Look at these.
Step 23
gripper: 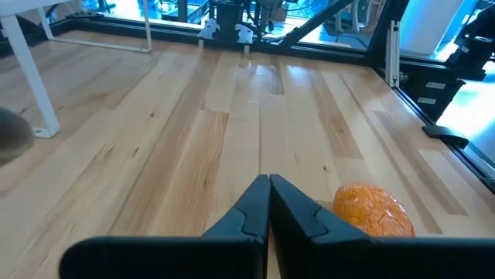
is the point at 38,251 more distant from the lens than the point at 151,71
no
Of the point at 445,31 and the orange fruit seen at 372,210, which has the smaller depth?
orange fruit seen at 372,210
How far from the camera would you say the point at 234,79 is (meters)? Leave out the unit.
0.460
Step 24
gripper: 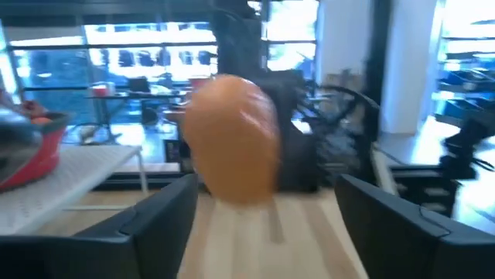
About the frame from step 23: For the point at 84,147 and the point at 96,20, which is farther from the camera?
point at 96,20
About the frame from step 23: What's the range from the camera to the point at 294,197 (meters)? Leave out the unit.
0.081
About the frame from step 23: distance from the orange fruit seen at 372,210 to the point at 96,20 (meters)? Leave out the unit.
0.713
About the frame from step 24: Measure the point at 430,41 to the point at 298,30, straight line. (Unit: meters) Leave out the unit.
1.794
